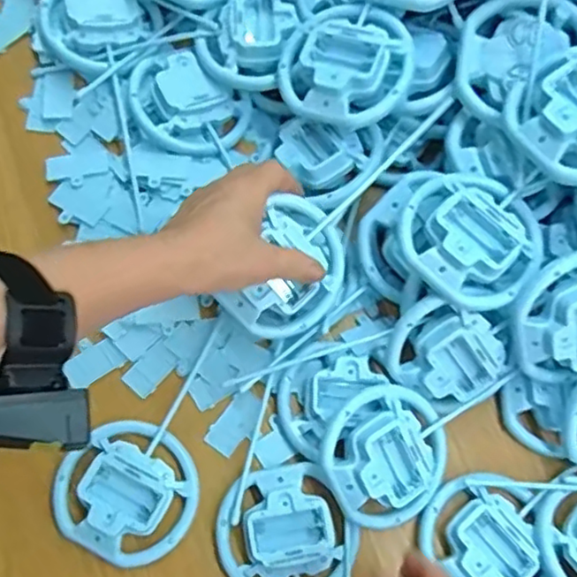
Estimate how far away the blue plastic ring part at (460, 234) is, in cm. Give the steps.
Opposite edges: (413, 193), (526, 283)
Physical span ≈ 10.4 cm
Span in pixels = √((526 - 413)² + (283 - 193)²) = 144 px
Focal length ≈ 650 px
Depth = focal length × physical span / span in pixels = 650 × 10.4 / 144 = 46.9 cm
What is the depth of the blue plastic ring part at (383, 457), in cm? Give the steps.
Opposite edges: (383, 384), (383, 530)
Physical span ≈ 10.7 cm
Span in pixels = 530 - 384 = 146 px
Depth = focal length × physical span / span in pixels = 650 × 10.7 / 146 = 47.6 cm
